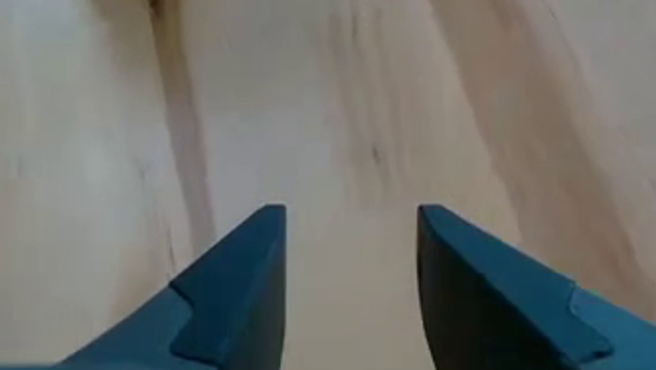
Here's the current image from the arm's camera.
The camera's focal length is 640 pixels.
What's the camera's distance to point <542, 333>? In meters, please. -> approx. 0.067 meters
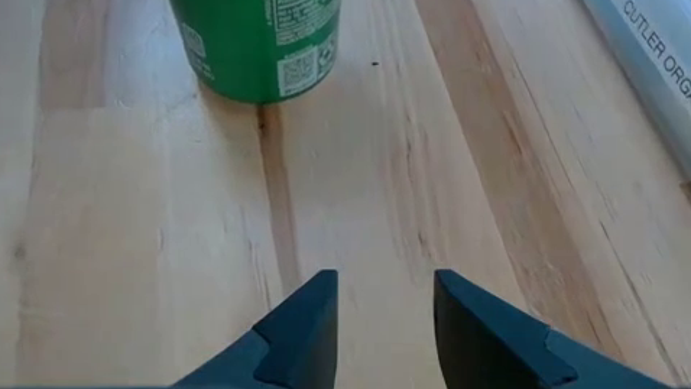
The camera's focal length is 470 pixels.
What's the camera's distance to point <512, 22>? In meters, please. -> approx. 0.238 meters
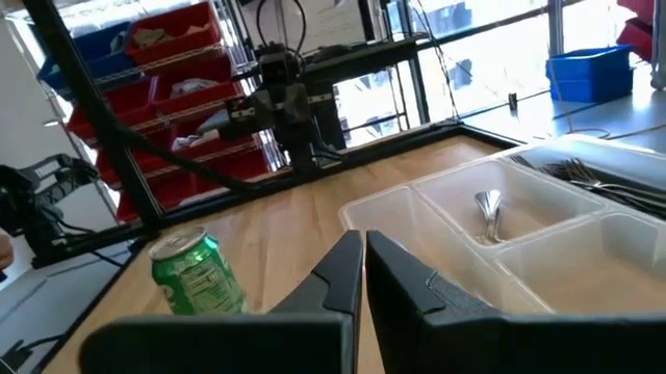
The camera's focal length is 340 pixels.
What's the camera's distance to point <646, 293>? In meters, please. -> approx. 0.257 meters
